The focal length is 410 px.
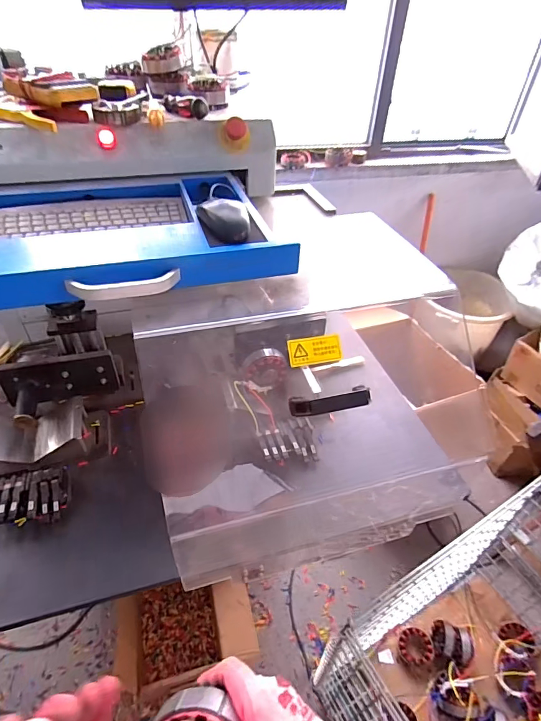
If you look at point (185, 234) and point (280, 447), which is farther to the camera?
point (280, 447)

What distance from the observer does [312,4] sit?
0.811 meters

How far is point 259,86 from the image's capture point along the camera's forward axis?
158.0 cm

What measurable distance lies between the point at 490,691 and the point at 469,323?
46.63 inches

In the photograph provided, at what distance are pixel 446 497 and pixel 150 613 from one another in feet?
3.109

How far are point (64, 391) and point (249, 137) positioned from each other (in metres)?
0.572

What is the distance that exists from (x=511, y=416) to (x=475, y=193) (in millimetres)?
920

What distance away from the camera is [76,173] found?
693 millimetres

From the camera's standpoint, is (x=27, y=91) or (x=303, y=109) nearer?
(x=27, y=91)

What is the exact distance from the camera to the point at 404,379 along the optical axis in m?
1.513

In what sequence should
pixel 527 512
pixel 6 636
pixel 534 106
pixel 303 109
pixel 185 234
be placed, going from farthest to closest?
1. pixel 303 109
2. pixel 534 106
3. pixel 6 636
4. pixel 527 512
5. pixel 185 234

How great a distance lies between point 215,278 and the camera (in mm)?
577

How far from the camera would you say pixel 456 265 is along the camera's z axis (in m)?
1.937

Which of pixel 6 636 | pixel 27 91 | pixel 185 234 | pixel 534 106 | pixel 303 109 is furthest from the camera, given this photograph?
pixel 303 109

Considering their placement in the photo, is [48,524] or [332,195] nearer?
[48,524]

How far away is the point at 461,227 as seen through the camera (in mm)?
1818

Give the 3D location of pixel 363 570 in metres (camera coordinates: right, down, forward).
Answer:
(0.298, 0.674, 1.307)

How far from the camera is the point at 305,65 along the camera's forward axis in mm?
1513

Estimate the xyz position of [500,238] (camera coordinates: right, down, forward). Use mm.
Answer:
(987, -521, 1790)

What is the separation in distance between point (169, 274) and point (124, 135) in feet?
1.109

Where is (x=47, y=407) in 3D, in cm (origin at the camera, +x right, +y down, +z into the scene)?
(-43.8, 9.2, 80.2)

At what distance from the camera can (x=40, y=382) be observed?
2.366 ft

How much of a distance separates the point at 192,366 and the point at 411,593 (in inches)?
35.33
